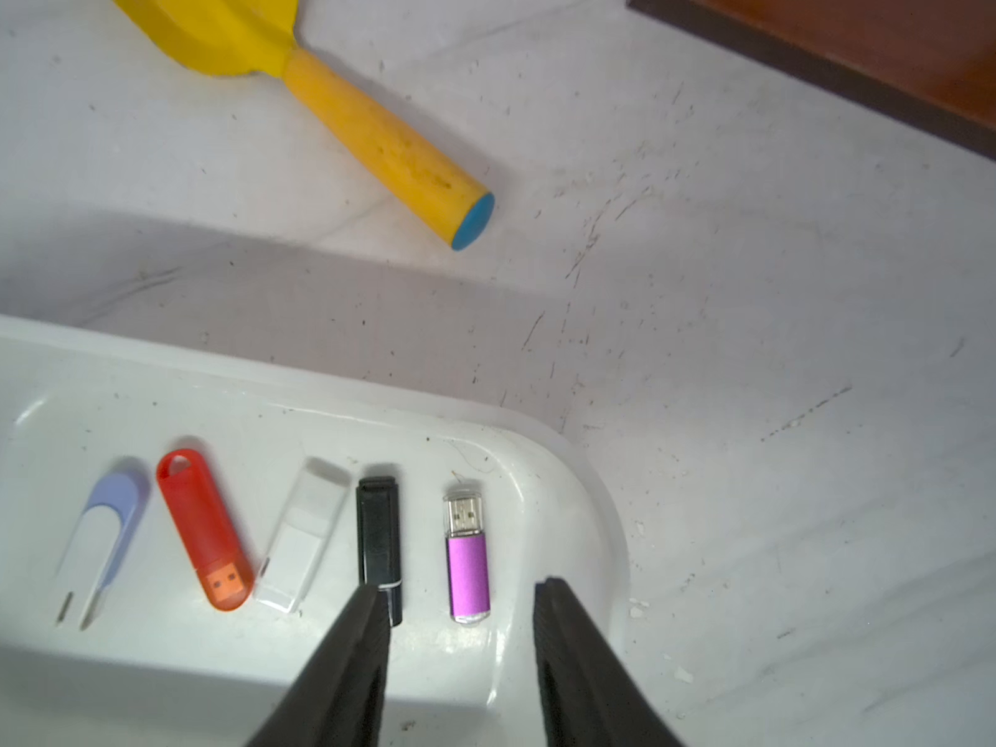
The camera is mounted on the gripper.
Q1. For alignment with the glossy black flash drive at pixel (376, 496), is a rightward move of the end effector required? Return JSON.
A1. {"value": false}

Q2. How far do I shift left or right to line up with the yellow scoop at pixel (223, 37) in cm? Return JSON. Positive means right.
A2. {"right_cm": -10.2}

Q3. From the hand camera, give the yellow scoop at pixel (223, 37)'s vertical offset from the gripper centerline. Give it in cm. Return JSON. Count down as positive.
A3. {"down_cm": -12.5}

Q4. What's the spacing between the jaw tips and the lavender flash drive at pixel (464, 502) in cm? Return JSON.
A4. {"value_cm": 8.7}

